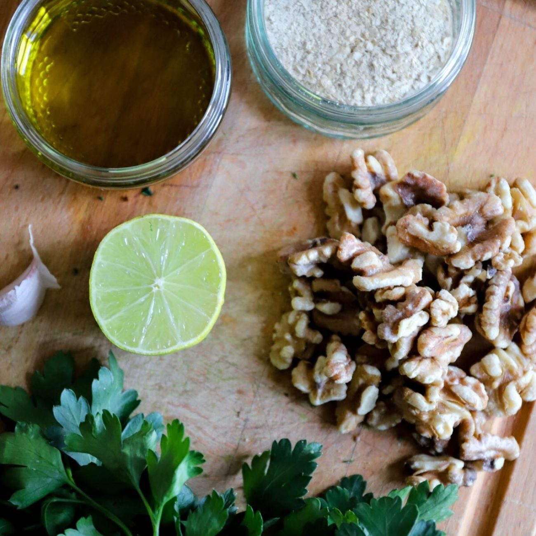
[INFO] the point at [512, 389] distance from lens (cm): 38.2
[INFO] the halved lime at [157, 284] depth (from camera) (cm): 37.4
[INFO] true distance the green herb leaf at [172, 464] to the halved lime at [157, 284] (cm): 6.7
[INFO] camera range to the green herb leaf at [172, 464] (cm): 33.9
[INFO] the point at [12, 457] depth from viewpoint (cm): 34.4
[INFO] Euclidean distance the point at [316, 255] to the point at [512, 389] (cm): 8.5
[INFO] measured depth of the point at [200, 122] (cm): 37.5
